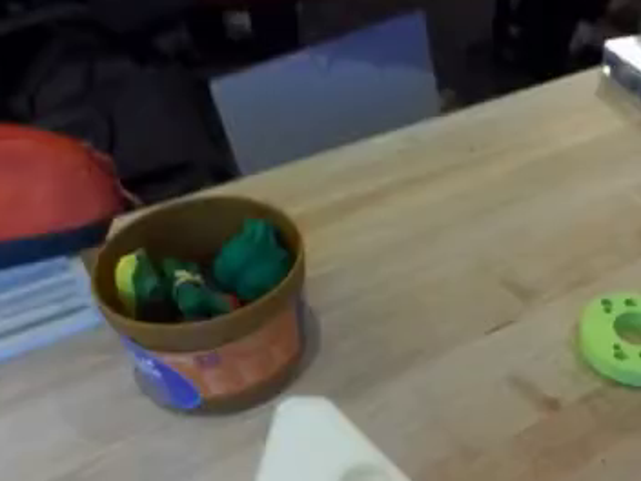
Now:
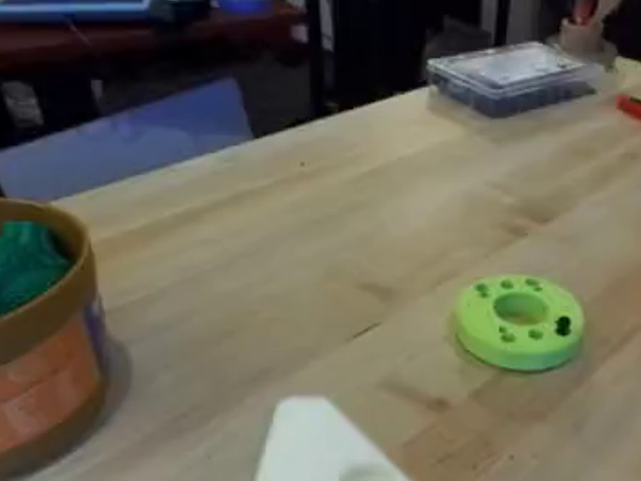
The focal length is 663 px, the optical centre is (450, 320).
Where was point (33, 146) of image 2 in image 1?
[246, 76]
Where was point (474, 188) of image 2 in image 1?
[623, 191]
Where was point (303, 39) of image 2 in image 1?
out of view
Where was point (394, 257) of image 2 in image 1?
[537, 257]
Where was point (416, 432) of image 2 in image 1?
[527, 426]
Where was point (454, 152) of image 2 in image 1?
[612, 148]
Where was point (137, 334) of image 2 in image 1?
[325, 303]
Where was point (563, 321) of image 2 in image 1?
out of view
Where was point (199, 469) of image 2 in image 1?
[362, 425]
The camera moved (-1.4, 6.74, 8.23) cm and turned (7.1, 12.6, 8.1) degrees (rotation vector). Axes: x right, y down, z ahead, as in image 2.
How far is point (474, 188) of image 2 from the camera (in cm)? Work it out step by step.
Match in image 1: (623, 191)
Lens distortion: small
Without the rotation = (623, 191) rotated by (-7.1, -12.6, -8.1) degrees = (459, 265)
Shift in y = 265 - 188 = 77 px
Pixels from centre = 265 - 320 = -55 px
Depth = (focal length * move down - pixels from centre * move ahead) / shift = (663 * 6.74 - (-55) * 8.23) / 77 = (4468.62 - (-452.65)) / 77 = 4921.27 / 77 = 63.9 cm
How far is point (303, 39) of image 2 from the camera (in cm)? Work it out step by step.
Match in image 1: out of view, so can't triangulate
Depth by eye ≈ 365.8 cm
